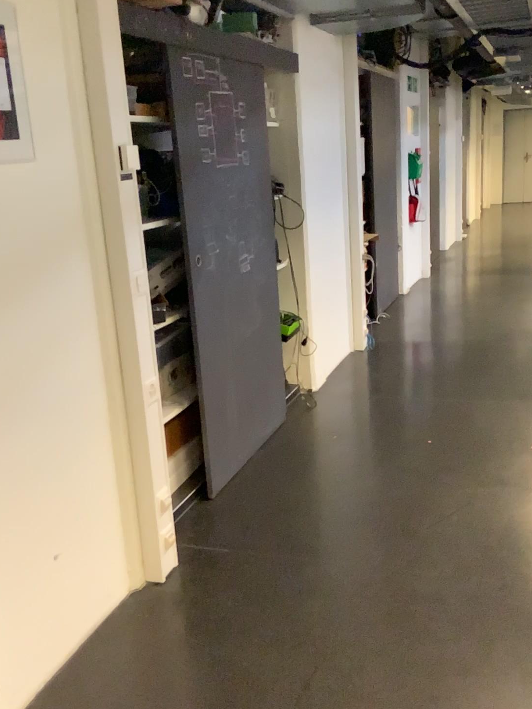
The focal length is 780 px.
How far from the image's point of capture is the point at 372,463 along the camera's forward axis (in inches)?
146

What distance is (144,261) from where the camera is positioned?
337 centimetres

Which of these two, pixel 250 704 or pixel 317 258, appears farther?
pixel 317 258

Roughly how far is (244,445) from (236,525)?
2.38 feet

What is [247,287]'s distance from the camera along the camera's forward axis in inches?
152

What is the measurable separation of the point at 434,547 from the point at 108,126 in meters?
1.88

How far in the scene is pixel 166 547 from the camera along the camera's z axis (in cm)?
285

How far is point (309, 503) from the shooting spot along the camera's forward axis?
3345mm

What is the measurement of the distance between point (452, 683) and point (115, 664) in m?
1.00

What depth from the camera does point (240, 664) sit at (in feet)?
7.64

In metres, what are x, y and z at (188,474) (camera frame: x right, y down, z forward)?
(-0.33, 0.52, 3.37)

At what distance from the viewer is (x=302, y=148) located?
465cm

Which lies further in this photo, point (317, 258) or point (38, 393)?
point (317, 258)

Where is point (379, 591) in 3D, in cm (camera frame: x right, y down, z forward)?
(39, 81, 265)

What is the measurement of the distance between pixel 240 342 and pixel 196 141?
994 millimetres

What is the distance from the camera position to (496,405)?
14.4ft

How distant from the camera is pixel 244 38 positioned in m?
3.72

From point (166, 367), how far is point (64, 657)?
1.29 meters

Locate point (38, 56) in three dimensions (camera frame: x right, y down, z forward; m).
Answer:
(-0.64, -0.84, 2.23)

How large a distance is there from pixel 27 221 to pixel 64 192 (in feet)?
0.68
